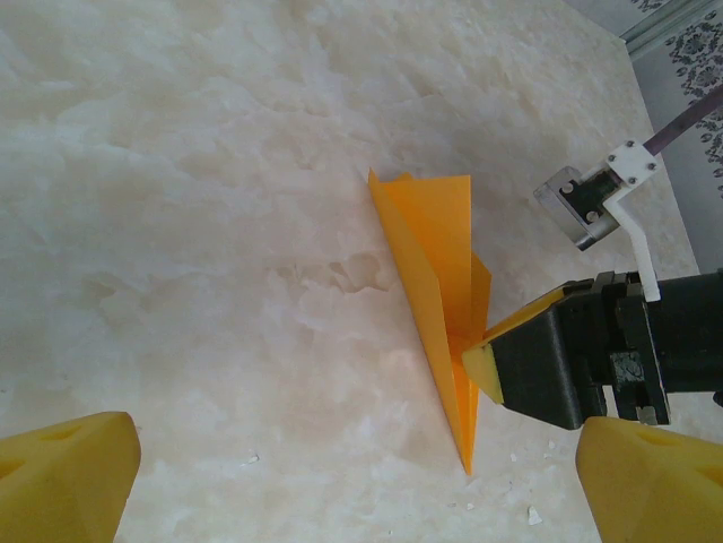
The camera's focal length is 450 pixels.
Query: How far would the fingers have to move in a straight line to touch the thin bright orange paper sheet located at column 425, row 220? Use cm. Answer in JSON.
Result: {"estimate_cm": 21.5}
